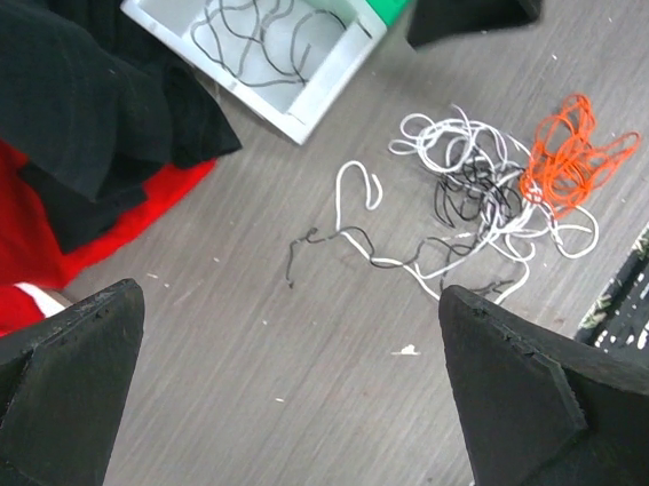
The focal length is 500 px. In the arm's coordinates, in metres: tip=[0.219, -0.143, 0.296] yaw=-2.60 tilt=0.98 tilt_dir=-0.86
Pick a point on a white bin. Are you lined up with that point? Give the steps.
White bin: pixel (164, 4)
Where the gripper would land if lowered vertically: (373, 278)
Error right in the picture ≈ -0.167 m
Error up in the picture ≈ 0.230 m
Picture right, in the arm's axes = (cos(yaw), sin(yaw)) = (cos(-2.60), sin(-2.60)) = (-0.857, -0.516)
Picture up, in the arm's axes = (-sin(yaw), cos(yaw)) = (0.516, -0.857)
Move = error right × picture right + error up × picture up = -0.167 × (-0.857, -0.516) + 0.230 × (0.516, -0.857) = (0.262, -0.111) m
Goal = tip + move = (0.219, -0.143) + (0.262, -0.111) = (0.481, -0.254) m
Distance to move = √(0.262² + (-0.111)²) = 0.285 m
Lined up (within 0.02 m)? 0.285 ≥ 0.02, so no
